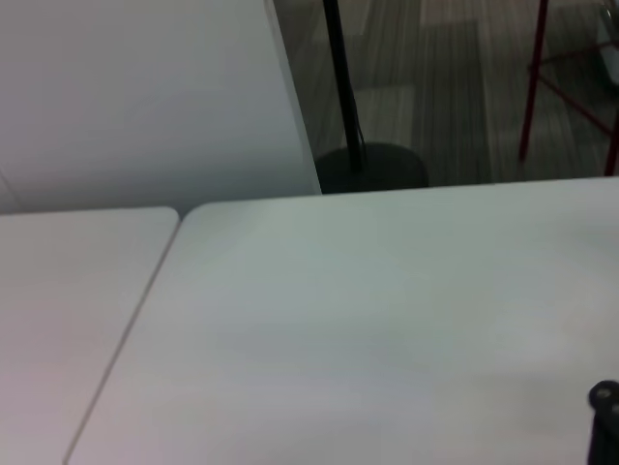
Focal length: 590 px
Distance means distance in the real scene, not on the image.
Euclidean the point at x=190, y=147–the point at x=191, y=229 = 0.094 metres
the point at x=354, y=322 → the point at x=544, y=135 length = 1.341 metres
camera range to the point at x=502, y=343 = 0.451 metres
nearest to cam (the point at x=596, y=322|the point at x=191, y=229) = the point at x=596, y=322
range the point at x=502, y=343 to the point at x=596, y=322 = 0.070 metres
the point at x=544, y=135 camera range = 1.634 metres
